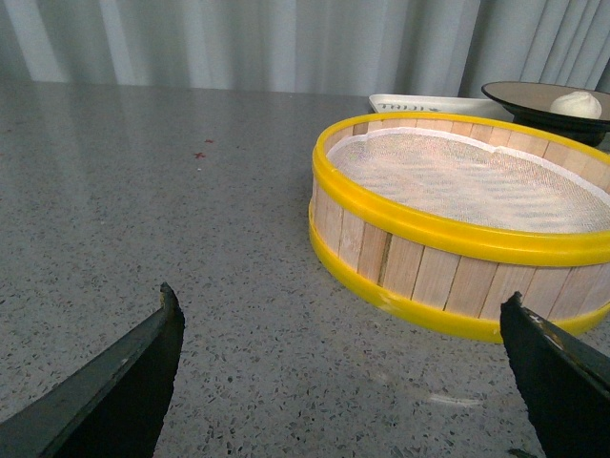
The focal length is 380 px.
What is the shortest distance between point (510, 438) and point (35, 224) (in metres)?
0.333

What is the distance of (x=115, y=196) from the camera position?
0.332 metres

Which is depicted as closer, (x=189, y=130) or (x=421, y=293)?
(x=421, y=293)

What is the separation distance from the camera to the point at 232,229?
293 millimetres

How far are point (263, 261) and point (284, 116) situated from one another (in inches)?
14.47

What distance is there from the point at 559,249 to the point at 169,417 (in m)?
0.192

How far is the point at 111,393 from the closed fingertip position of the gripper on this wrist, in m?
0.056

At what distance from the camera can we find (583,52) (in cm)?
66.5

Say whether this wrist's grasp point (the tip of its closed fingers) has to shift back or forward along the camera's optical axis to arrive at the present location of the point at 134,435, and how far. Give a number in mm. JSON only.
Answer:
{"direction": "back", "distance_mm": 25}

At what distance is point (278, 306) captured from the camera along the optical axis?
0.224 metres

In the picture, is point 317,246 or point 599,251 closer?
point 599,251

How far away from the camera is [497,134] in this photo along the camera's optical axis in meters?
0.344

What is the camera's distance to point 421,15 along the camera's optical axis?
660mm

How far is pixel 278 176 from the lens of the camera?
0.383m

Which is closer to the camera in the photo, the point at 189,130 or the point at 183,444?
the point at 183,444

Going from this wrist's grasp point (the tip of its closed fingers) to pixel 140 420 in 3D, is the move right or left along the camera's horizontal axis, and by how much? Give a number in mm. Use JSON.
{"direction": "left", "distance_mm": 43}

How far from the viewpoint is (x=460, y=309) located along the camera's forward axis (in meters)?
0.200

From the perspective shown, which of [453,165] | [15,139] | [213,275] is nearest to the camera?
[213,275]

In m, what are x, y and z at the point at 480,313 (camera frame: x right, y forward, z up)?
(0.092, 0.198, -0.041)

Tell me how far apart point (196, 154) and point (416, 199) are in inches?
10.04

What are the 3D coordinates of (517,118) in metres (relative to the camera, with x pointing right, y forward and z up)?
(0.256, 0.455, 0.140)

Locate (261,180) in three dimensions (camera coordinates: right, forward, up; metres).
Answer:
(-0.042, 0.370, 0.052)

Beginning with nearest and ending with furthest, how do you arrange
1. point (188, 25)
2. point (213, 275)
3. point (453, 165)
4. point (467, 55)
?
1. point (213, 275)
2. point (453, 165)
3. point (188, 25)
4. point (467, 55)

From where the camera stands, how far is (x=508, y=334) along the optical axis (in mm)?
96

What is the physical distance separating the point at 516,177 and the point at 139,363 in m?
0.343

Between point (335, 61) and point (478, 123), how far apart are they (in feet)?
1.400

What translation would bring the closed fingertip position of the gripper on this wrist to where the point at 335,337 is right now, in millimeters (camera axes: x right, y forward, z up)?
(8, 105, -34)
